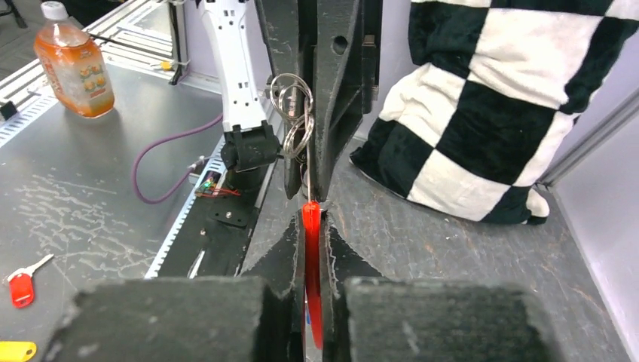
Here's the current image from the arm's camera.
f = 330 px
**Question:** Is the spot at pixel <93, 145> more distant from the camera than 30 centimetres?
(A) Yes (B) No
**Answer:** A

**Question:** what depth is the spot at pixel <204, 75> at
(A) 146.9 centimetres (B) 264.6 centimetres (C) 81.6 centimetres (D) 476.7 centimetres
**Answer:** C

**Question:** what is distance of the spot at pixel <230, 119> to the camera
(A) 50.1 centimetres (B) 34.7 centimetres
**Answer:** A

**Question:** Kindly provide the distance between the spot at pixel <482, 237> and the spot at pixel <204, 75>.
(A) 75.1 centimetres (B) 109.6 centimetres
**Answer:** A

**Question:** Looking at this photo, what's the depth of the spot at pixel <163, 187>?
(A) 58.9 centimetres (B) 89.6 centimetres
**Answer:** A

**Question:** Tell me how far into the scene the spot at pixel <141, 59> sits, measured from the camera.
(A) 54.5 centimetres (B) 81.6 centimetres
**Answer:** B

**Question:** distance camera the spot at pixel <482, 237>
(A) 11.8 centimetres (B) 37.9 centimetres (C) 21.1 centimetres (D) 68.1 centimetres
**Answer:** D

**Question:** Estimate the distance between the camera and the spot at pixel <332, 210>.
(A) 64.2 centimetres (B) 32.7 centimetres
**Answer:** A

